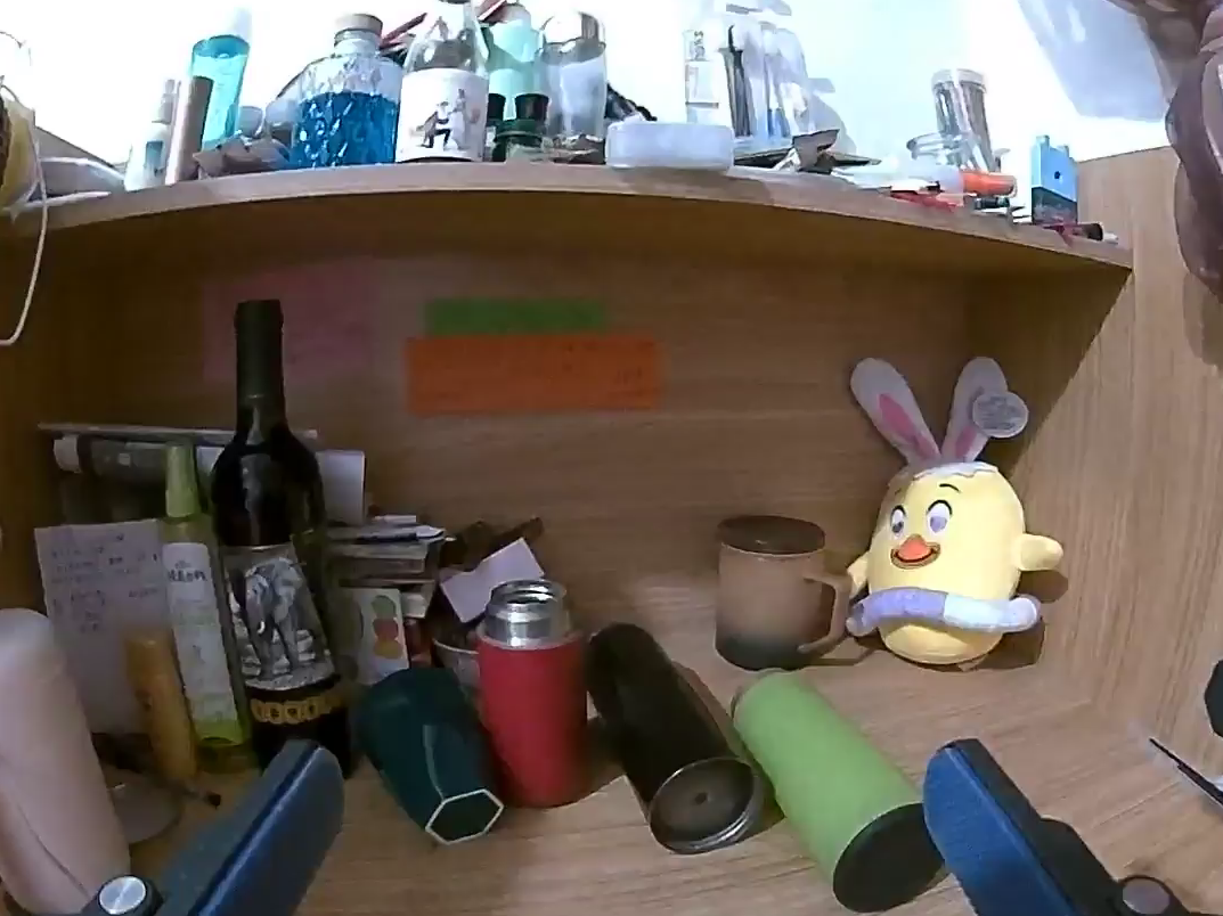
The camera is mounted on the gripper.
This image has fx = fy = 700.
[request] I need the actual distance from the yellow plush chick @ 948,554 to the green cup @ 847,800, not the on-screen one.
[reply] That's roughly 11.4 in.
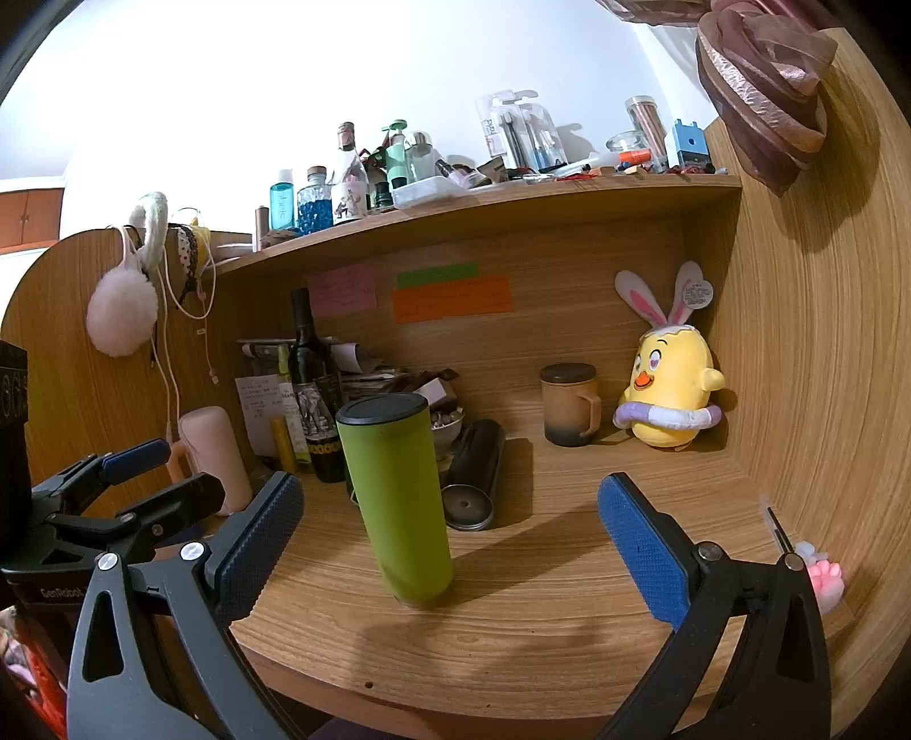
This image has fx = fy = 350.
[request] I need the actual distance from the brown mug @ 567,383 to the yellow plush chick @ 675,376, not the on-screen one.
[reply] That's roughly 6.2 in.
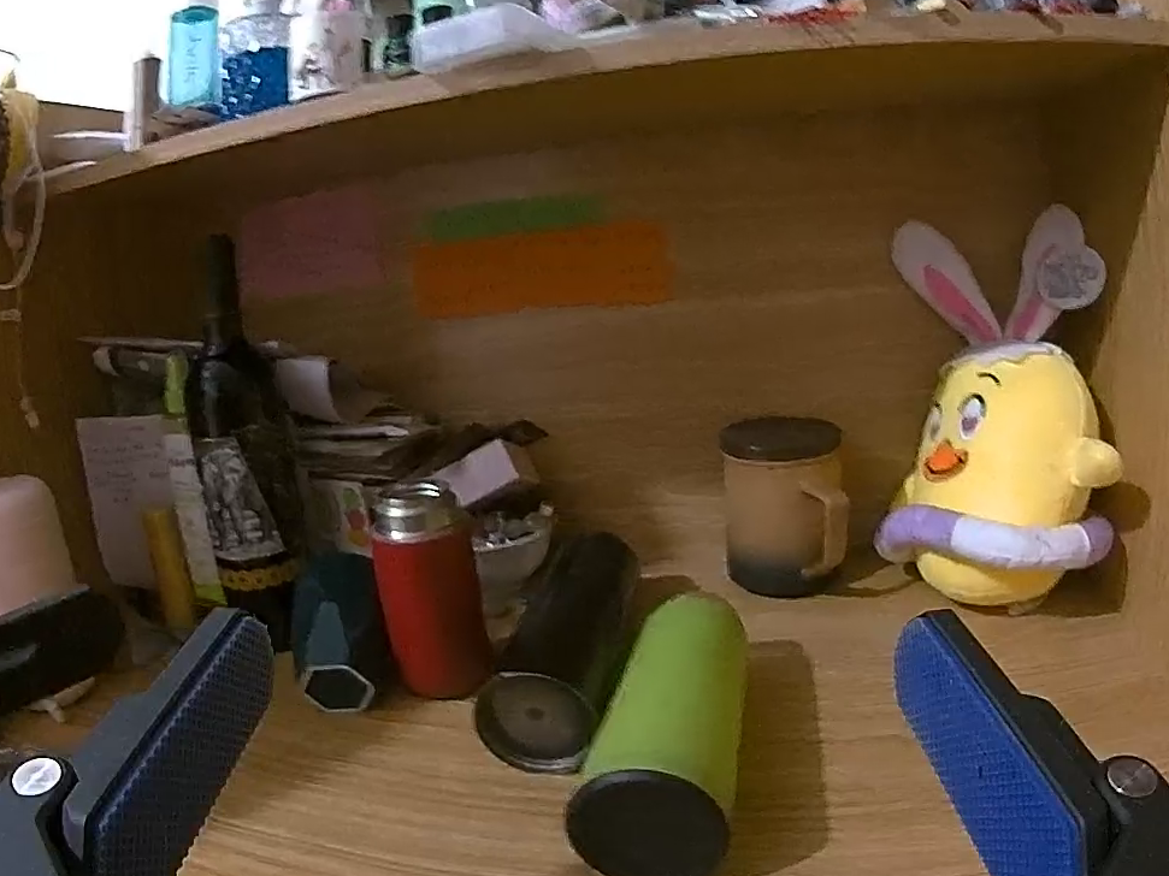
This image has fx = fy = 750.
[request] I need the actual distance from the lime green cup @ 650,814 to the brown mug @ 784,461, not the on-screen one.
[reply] That's roughly 11.2 in.
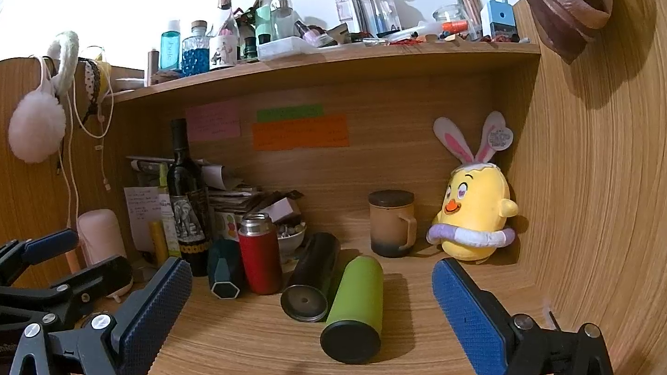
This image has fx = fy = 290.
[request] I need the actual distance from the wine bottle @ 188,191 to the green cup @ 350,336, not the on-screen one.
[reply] That's roughly 14.1 in.
